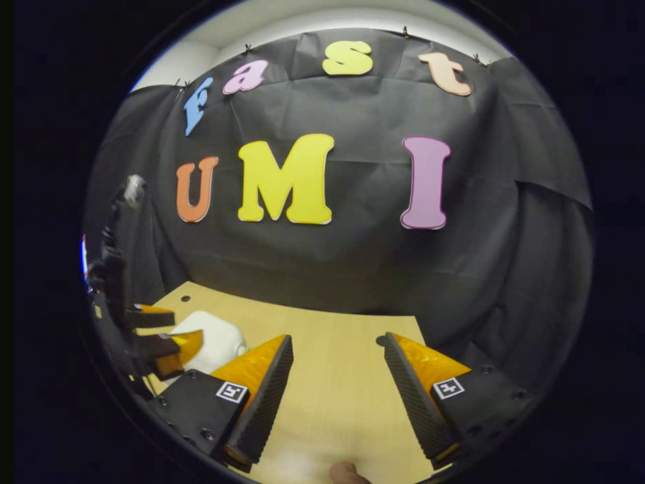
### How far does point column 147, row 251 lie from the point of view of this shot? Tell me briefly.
Maybe 91.5 cm.

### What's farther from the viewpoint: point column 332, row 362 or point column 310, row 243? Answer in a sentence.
I'd go with point column 310, row 243.

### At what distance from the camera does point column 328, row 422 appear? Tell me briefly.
Roughly 31.4 cm.

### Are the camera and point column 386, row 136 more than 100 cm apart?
nope

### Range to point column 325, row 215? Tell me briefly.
Close to 66.9 cm.

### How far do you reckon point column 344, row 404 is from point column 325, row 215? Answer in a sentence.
I'd say 59.2 cm.

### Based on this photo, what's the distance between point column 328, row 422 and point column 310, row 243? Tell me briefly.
~58.0 cm

